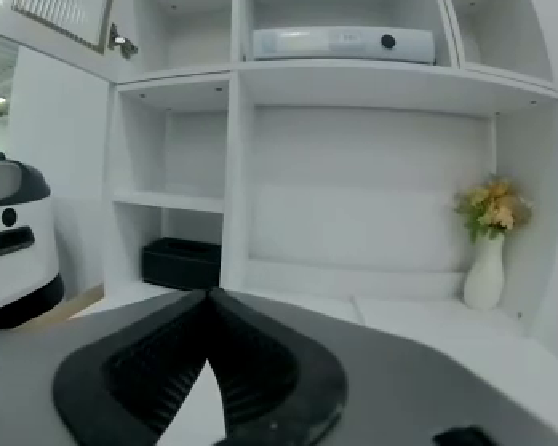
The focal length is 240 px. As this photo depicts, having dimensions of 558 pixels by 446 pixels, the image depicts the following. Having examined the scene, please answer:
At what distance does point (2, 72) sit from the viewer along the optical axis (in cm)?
154.0

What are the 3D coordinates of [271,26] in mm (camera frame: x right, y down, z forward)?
(8, -526, 531)

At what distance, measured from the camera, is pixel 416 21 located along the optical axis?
40.7 cm

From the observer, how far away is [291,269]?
0.647m

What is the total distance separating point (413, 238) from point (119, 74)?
32.36 inches

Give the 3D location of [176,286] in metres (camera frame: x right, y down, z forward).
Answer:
(-0.241, 0.165, 0.559)

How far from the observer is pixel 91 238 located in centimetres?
71.3

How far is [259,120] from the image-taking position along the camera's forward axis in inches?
23.37

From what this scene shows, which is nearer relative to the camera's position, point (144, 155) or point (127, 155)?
point (127, 155)

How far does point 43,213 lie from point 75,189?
181 millimetres

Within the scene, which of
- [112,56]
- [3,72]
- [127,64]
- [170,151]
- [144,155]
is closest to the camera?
[112,56]

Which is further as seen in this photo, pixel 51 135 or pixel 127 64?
pixel 51 135

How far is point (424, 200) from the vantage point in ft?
2.048

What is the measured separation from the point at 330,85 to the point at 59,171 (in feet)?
3.205

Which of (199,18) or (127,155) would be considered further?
(199,18)

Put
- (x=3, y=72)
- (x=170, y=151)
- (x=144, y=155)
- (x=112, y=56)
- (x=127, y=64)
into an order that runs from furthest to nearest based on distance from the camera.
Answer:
(x=3, y=72) → (x=170, y=151) → (x=144, y=155) → (x=127, y=64) → (x=112, y=56)

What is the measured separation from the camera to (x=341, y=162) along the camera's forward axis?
611mm

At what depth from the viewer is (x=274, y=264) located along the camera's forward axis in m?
0.647

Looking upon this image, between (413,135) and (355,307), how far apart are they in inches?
17.63

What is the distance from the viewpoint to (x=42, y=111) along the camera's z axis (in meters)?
0.625

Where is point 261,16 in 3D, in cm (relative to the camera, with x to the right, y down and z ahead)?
(-1.6, -56.1, 52.3)

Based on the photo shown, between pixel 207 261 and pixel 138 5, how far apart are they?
0.660 metres

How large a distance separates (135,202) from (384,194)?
0.590 meters
